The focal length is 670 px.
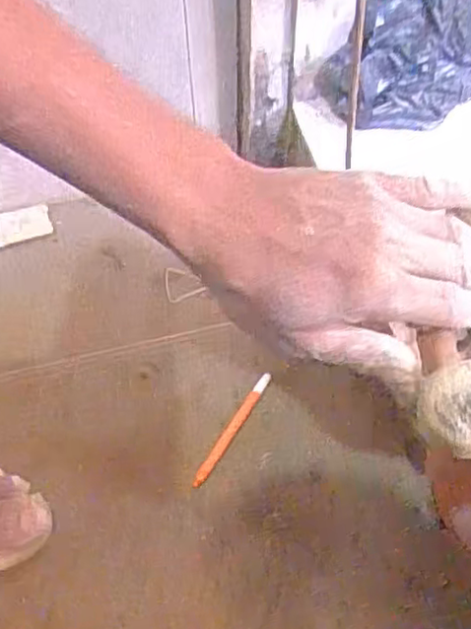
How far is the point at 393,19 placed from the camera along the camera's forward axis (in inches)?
25.28

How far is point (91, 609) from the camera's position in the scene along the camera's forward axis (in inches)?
21.08

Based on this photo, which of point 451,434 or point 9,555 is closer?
point 451,434

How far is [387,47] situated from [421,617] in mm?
505

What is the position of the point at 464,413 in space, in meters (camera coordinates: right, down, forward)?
(0.077, 0.033, 0.221)

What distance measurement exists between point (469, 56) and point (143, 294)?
40.2 centimetres

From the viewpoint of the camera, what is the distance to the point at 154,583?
1.800ft

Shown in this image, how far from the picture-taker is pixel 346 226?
30.3cm

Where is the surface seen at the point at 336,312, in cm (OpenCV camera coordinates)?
(4.5, 0.0, 30.2)

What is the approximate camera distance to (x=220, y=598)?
0.540m

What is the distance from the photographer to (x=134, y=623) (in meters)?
0.531

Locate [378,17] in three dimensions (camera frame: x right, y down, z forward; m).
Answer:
(0.129, -0.263, 0.638)

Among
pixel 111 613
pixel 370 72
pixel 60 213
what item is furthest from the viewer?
pixel 60 213

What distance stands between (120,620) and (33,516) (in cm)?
11.3

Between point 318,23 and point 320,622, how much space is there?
534mm

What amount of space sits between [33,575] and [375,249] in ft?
1.376

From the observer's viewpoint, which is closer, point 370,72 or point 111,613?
point 111,613

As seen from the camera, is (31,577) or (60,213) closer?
(31,577)

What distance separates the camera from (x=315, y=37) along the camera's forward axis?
2.189 feet

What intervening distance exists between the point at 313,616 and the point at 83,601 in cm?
19.2

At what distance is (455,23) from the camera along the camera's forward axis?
655 mm

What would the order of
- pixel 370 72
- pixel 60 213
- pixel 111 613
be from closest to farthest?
pixel 111 613 → pixel 370 72 → pixel 60 213

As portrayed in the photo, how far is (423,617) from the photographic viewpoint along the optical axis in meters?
0.503
